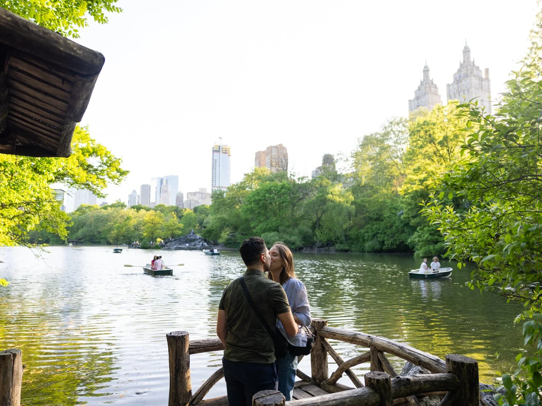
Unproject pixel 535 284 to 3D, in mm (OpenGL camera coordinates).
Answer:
(1599, -490, -2570)

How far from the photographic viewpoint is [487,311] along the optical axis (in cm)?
1451

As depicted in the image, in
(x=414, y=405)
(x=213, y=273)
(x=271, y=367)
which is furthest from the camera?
(x=213, y=273)

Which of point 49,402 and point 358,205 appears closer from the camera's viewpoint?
point 49,402

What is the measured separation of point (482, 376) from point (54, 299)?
1575 centimetres

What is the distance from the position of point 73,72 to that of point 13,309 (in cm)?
1512

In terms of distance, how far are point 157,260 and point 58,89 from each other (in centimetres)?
2734

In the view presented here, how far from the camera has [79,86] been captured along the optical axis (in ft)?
7.38

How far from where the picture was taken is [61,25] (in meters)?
8.84

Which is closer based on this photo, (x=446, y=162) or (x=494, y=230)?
(x=494, y=230)

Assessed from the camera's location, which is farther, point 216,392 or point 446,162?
point 446,162

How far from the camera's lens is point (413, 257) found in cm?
4364

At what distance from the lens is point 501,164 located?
2.99 metres

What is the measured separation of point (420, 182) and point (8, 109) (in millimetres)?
33445

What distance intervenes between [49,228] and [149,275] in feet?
41.8

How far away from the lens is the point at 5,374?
12.4 ft

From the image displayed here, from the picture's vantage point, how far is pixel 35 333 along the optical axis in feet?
35.5

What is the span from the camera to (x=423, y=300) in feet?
55.5

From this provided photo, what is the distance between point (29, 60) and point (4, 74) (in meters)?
0.19

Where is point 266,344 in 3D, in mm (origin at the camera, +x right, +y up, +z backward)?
(-33, -1022, -3033)

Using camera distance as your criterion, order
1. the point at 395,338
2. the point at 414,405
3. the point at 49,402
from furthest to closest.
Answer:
the point at 395,338 → the point at 49,402 → the point at 414,405

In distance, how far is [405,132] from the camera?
177ft

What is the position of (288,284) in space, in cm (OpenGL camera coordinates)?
(15, -71, -370)
